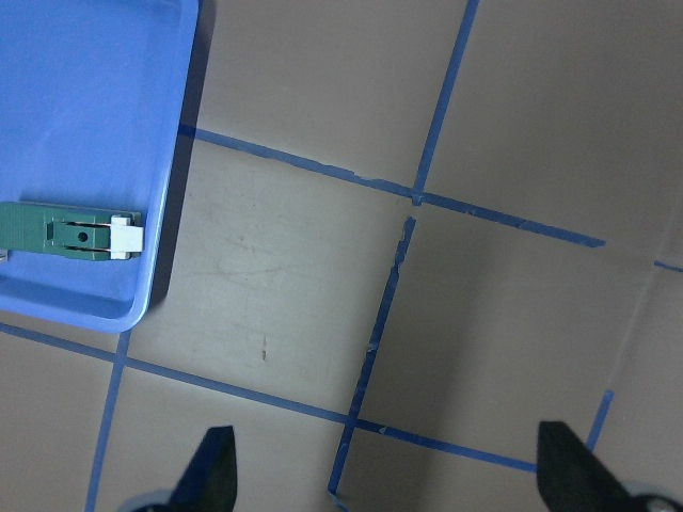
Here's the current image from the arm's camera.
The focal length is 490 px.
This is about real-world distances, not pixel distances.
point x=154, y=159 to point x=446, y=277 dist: 30.0 cm
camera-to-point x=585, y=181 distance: 46.3 cm
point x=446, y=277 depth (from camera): 47.9 cm
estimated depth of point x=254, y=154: 46.6 cm
